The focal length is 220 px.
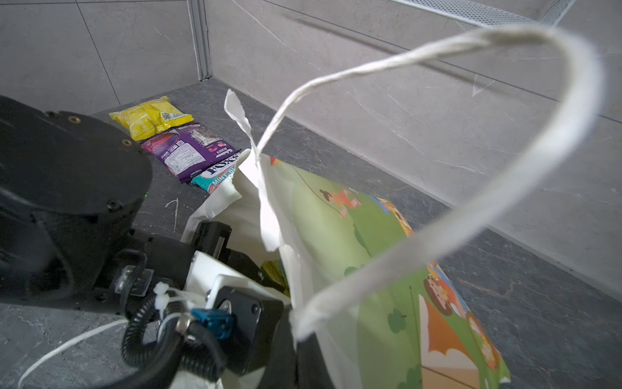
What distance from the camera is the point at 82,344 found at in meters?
0.243

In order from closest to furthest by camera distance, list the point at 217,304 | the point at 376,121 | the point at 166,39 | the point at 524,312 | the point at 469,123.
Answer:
the point at 217,304 → the point at 524,312 → the point at 469,123 → the point at 376,121 → the point at 166,39

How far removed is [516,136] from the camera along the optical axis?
38.6 centimetres

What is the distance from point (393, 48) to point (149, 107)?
1.697ft

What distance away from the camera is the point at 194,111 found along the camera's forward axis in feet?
1.900

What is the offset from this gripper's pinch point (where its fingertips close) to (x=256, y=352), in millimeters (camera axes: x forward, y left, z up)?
(16, 19, -25)

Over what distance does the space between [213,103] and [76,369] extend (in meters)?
0.571

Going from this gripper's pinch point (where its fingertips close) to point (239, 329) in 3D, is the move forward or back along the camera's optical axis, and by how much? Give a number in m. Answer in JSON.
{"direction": "forward", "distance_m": 0.021}

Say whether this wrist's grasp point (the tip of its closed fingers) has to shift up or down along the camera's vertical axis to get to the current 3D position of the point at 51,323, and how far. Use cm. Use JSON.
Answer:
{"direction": "down", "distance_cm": 8.9}

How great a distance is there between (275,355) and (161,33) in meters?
0.817

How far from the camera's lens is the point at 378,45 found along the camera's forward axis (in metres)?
0.440

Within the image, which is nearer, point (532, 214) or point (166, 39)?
point (532, 214)

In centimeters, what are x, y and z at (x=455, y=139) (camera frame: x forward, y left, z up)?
(44.1, -32.3, 10.6)

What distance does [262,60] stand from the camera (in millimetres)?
620

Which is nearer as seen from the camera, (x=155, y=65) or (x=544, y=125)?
(x=544, y=125)

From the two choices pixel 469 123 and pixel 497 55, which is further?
pixel 469 123

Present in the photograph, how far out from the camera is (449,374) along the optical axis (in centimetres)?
14.6

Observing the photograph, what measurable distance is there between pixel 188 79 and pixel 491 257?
36.92 inches

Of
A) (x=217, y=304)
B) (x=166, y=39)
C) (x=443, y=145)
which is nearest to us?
(x=217, y=304)

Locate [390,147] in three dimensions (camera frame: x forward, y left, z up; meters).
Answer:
(0.527, -0.226, 0.109)

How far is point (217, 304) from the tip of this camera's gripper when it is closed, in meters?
0.056

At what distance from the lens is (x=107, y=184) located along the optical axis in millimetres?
103

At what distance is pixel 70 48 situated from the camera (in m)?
0.492

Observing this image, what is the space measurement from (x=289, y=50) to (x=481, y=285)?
2.041 feet

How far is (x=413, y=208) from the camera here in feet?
1.508

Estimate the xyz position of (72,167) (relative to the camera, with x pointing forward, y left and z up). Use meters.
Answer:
(0.097, 0.101, 0.012)

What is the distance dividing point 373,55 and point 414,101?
12.6cm
